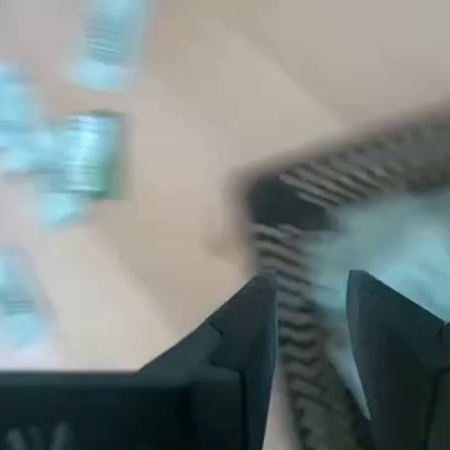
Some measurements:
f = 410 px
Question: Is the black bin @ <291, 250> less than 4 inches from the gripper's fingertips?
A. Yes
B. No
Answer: A.

